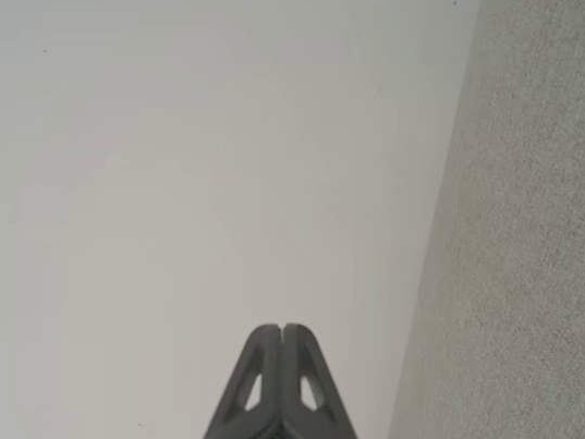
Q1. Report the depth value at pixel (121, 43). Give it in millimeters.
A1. Approximately 541 millimeters

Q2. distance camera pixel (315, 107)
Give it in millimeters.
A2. Approximately 585 millimeters

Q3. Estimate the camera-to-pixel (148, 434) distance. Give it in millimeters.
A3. Approximately 743 millimeters

